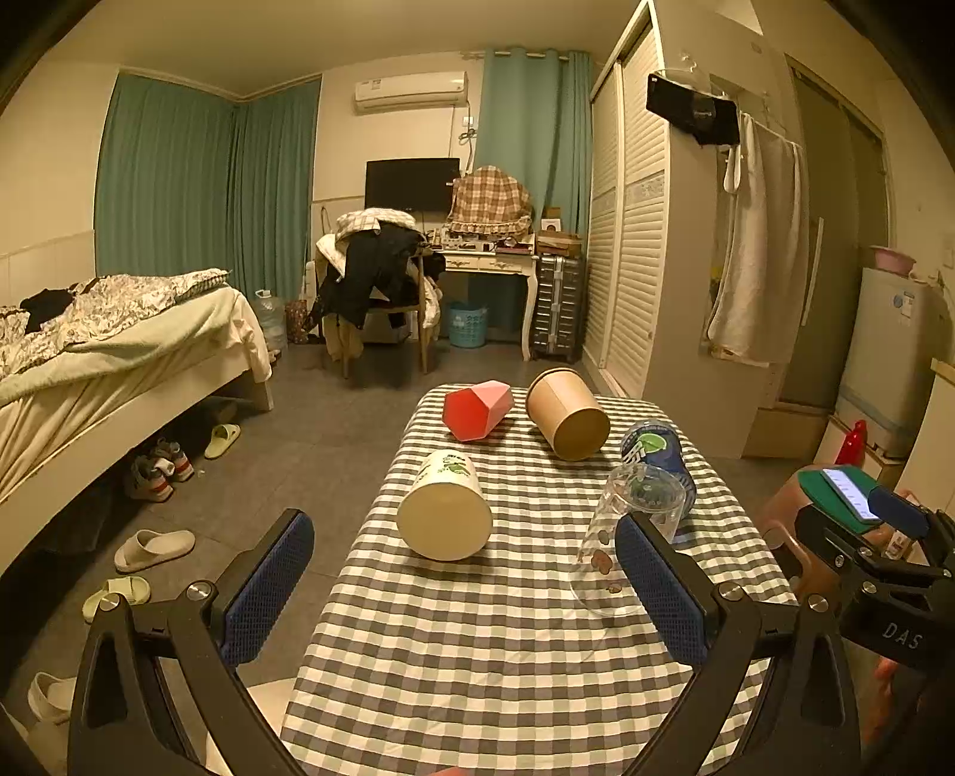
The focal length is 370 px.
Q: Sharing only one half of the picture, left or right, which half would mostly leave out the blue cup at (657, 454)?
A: left
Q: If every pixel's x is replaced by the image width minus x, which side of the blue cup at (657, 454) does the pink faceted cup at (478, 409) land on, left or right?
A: right
